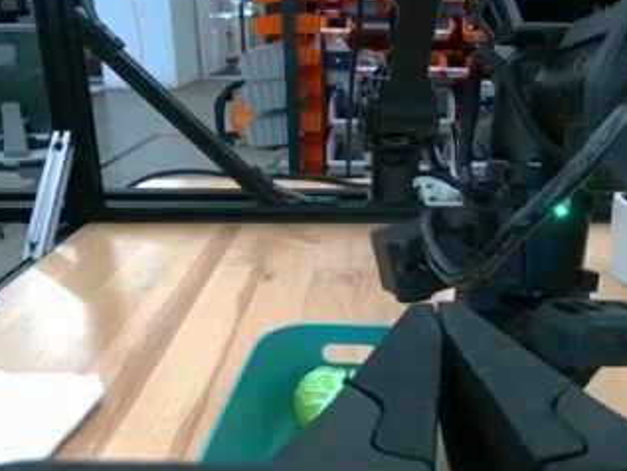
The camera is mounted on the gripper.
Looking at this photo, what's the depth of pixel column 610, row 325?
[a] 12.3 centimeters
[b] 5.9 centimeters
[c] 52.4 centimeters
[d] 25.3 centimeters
d

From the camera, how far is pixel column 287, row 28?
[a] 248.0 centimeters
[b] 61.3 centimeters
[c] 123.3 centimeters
a

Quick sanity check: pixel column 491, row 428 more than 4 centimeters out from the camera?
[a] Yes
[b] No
a

